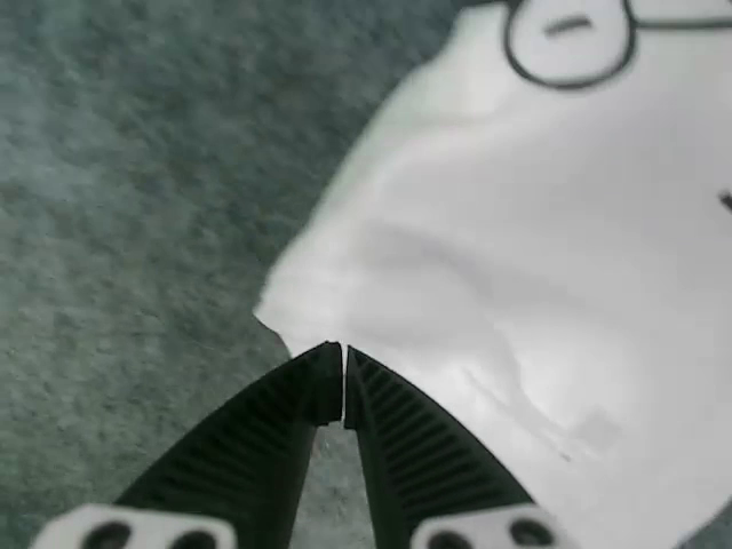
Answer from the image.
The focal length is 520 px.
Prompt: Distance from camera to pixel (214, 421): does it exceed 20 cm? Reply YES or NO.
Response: NO

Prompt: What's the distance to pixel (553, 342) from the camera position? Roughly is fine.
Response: 16 cm

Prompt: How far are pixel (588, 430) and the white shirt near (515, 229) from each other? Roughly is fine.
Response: 7 cm

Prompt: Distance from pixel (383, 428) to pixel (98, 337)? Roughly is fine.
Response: 13 cm

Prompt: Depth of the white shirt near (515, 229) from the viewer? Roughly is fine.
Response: 15 cm

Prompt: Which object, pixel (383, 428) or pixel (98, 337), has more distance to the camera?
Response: pixel (98, 337)

